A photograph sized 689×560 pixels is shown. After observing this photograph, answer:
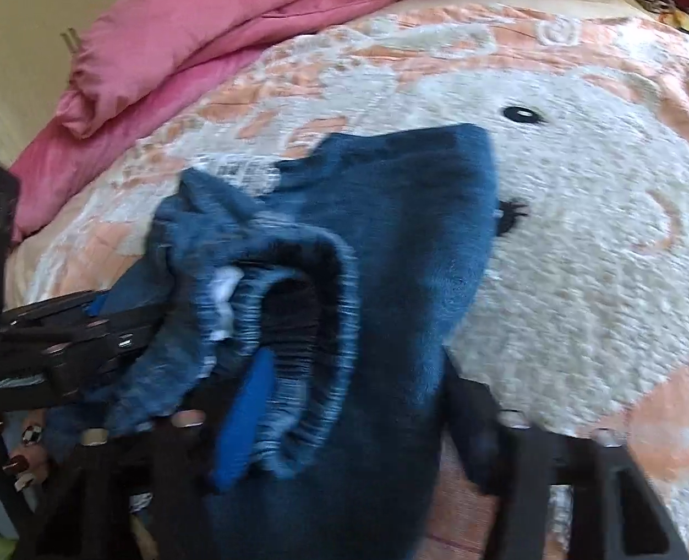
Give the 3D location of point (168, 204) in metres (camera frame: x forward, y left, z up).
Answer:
(0.163, 0.096, 0.040)

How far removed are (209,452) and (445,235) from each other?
105mm

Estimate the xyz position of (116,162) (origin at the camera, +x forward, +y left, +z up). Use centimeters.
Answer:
(49.4, 42.5, 21.3)

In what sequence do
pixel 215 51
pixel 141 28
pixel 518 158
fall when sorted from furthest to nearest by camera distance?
1. pixel 215 51
2. pixel 141 28
3. pixel 518 158

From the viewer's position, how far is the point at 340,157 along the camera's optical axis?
0.539 ft

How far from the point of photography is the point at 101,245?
0.895ft

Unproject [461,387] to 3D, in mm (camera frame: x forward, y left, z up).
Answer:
(90, -34, -31)

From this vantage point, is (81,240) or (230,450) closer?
(230,450)

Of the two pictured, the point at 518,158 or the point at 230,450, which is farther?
the point at 518,158

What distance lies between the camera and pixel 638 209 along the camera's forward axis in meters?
0.112

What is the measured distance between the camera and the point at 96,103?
1.277ft

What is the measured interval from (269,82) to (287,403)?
374 mm

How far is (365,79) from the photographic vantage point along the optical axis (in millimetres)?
291

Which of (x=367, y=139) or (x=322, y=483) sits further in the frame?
(x=367, y=139)

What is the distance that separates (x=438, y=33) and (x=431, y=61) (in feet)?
0.389

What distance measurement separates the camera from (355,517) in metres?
0.087

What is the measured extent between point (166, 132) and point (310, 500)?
0.476m

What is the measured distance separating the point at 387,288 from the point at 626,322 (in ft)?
0.310

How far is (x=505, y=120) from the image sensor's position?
0.190 m

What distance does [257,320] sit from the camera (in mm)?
108

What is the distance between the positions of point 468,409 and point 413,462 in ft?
0.087

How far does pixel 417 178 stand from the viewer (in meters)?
0.142

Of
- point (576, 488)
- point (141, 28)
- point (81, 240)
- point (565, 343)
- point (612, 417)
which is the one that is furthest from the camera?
point (141, 28)
